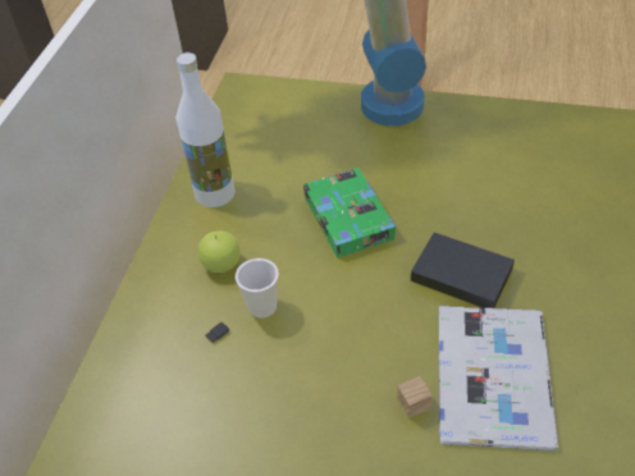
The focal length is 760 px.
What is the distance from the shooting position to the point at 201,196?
1414 mm

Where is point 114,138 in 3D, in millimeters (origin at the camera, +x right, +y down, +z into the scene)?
(-382, -187, 1447)

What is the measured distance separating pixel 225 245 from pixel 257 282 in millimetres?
85

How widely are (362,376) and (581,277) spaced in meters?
0.416

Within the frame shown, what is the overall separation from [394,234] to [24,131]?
62.4 cm

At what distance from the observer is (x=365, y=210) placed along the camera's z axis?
53.28 inches

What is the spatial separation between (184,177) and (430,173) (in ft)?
1.560

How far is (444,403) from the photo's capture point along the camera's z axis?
3.653ft

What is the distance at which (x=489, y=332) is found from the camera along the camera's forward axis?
1194 mm

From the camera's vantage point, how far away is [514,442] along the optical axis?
1066 mm

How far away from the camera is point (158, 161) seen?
1.660m

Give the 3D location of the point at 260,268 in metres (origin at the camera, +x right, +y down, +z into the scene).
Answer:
(-0.092, 0.049, 1.236)

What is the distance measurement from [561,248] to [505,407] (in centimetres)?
34.5

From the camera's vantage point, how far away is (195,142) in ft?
4.309

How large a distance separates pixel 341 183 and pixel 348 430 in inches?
19.05

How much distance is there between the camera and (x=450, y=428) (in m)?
1.087

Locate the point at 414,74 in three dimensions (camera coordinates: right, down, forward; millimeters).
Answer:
(188, -318, 1484)

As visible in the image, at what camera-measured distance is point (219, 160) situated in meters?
1.358
